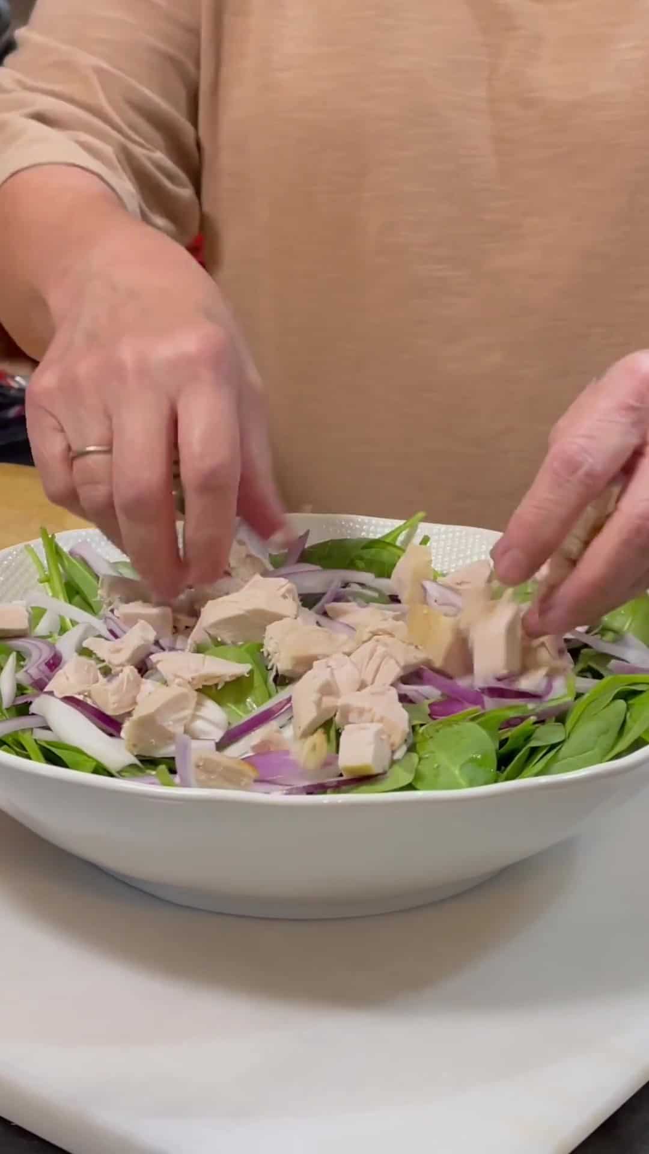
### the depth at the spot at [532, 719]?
approximately 65.6 centimetres

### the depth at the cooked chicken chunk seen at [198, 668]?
approximately 68.3 centimetres

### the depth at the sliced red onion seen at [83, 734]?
approximately 65.0 centimetres

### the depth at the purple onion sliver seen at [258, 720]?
approximately 66.8 centimetres

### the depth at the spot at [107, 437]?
approximately 72.9 centimetres

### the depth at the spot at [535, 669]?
approximately 69.6 centimetres

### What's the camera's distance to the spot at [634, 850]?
approximately 70.1 centimetres

